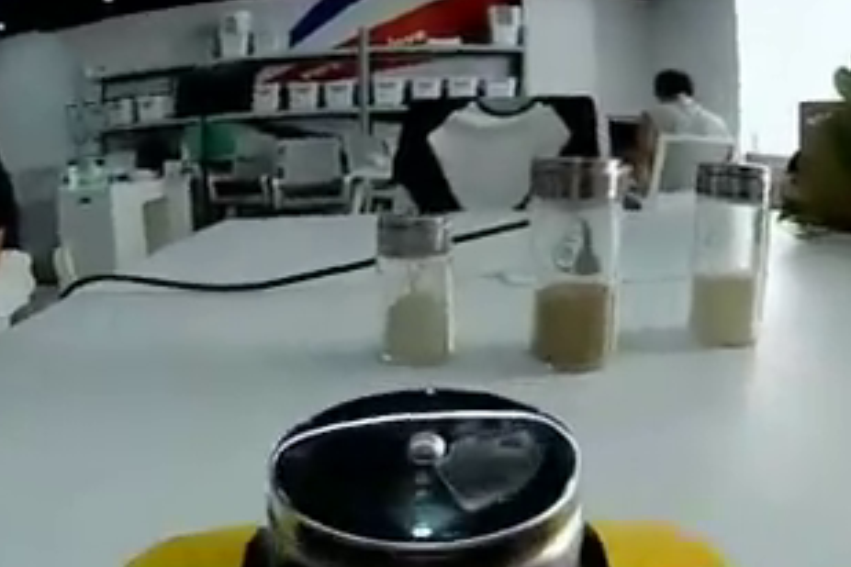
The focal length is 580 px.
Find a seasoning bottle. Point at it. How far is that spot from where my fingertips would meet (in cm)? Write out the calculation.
Where the fingertips would meet: pixel (419, 497), depth ≈ 12.4 cm
Seasoning bottle: pixel (579, 194), depth ≈ 30.8 cm
Ahead = object depth - fingertip depth = 30.8 - 12.4 = 18.4 cm
Right of the fingertips ≈ 8.4 cm
Down from the fingertips ≈ -9.4 cm
Straight-line distance = √(ahead² + right² + down²) = √(18.4² + 8.4² + (-9.4)²) = 22.3 cm
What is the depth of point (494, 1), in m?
4.889
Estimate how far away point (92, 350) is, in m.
0.362
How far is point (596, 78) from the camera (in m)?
4.848
